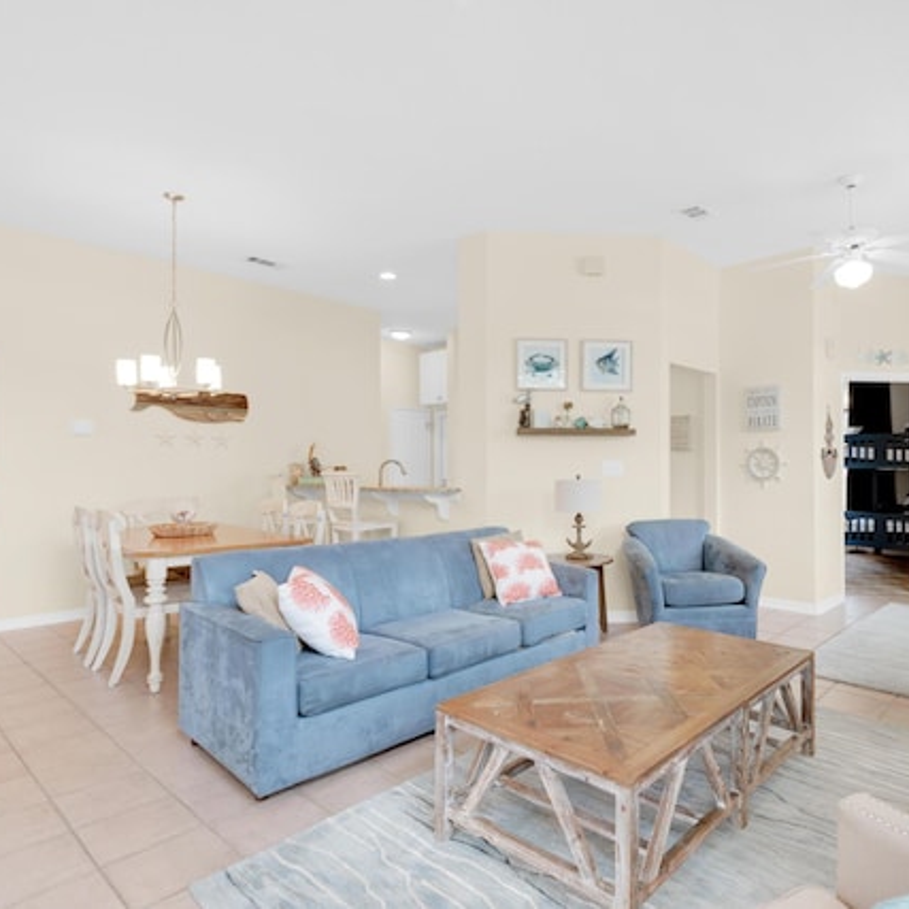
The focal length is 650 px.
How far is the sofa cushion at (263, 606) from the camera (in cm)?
272.9
